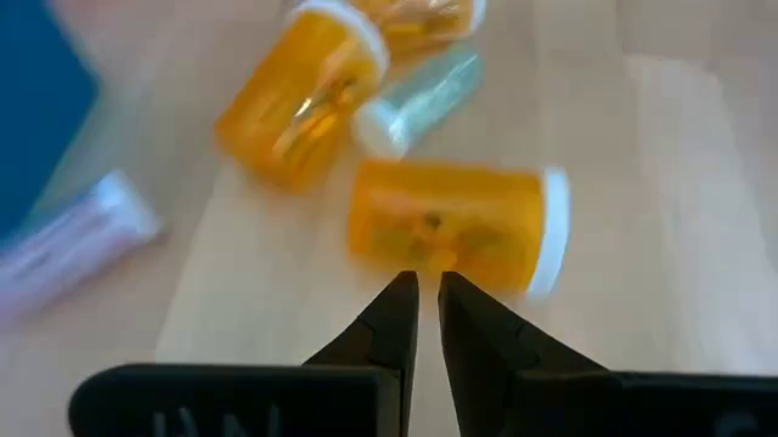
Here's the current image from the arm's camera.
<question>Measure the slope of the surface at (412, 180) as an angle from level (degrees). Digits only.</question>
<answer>11</answer>
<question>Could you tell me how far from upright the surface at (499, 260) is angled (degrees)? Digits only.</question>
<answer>31</answer>
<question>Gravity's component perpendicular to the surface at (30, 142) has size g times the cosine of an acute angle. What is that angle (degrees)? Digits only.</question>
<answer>83</answer>
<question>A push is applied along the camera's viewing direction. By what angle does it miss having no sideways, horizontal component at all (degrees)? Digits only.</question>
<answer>26</answer>
